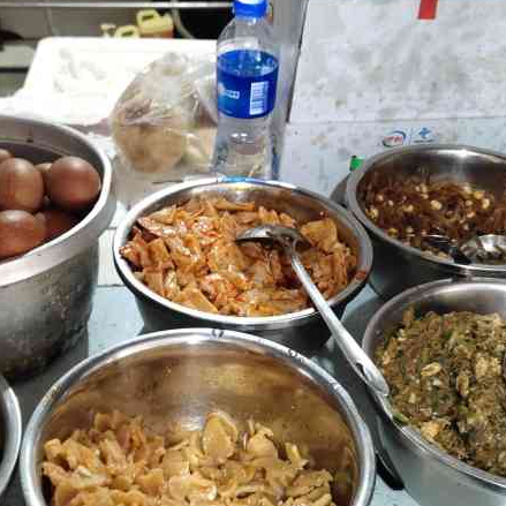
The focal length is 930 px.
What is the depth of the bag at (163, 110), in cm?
106.7
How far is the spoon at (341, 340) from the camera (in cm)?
73.4
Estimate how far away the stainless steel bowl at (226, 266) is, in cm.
82.1
